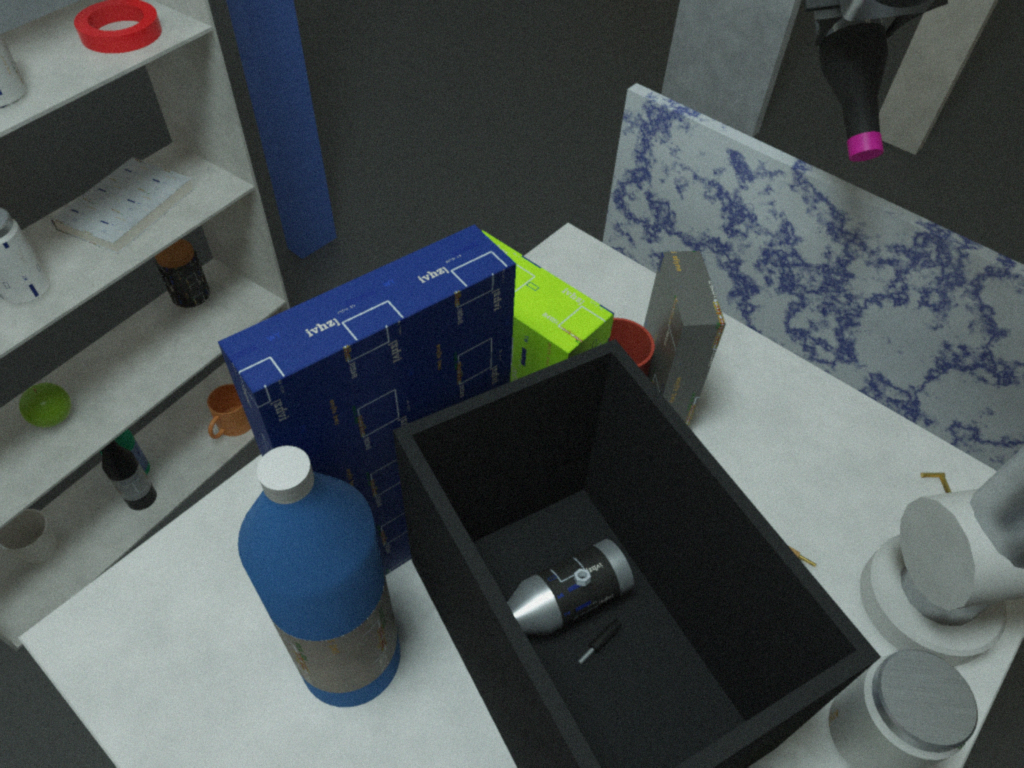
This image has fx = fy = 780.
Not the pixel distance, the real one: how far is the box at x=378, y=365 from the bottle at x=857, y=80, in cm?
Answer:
53.6
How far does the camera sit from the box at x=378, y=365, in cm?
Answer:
52.6
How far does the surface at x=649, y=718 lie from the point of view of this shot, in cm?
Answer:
66.9
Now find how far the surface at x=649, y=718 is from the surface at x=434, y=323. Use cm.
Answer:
39.4
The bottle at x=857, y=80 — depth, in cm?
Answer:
73.3
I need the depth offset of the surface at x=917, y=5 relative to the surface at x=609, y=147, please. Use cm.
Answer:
-180.9
